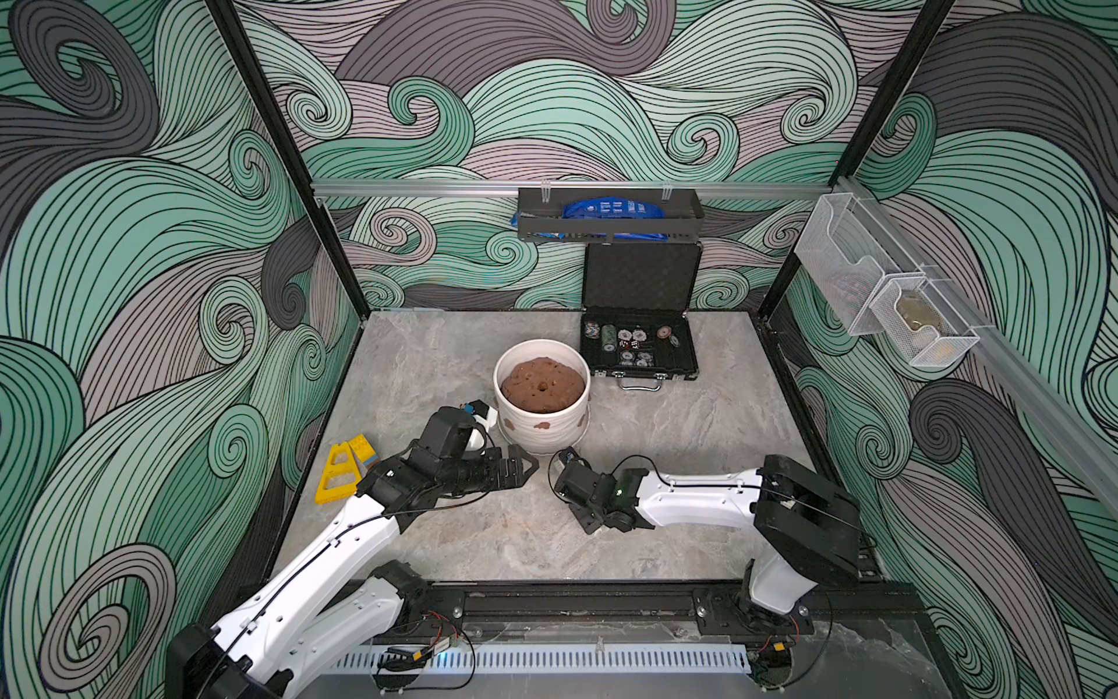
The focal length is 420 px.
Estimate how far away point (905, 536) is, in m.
0.800
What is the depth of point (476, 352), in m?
1.141
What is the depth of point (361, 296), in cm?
122.1
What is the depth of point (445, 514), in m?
0.861
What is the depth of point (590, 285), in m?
1.161
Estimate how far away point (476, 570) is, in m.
0.797
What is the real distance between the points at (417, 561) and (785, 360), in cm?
105.3
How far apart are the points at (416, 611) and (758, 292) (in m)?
1.144
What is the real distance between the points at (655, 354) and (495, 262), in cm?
49.7
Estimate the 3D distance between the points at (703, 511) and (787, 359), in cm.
82.7
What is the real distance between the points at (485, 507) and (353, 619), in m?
0.338
